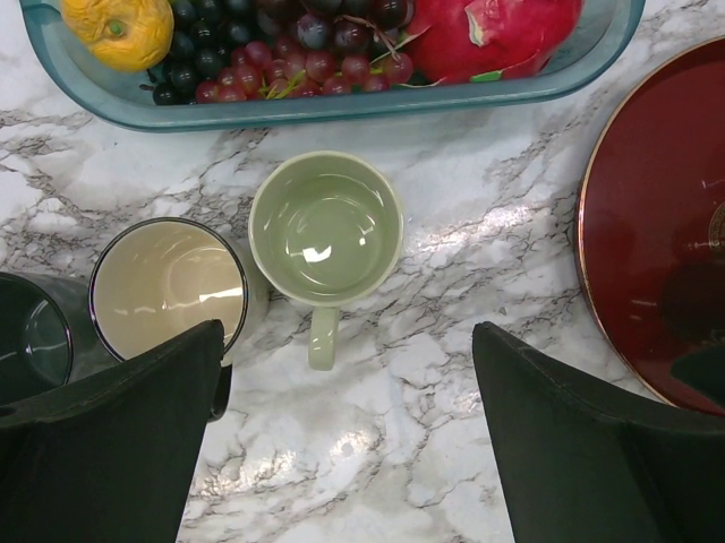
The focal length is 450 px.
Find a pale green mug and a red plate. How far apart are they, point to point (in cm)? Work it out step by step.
Pale green mug: pixel (325, 217), depth ≈ 33.2 cm
Red plate: pixel (650, 229), depth ≈ 34.0 cm
Gap across the image ≈ 25.1 cm
Depth gap = 34.0 − 33.2 = 0.8 cm
Straight-line distance = √(gap across the image² + depth gap²) = √(25.1² + 0.8²) = 25.1 cm
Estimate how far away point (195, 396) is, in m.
0.126
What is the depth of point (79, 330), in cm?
24.8
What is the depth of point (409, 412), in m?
0.335
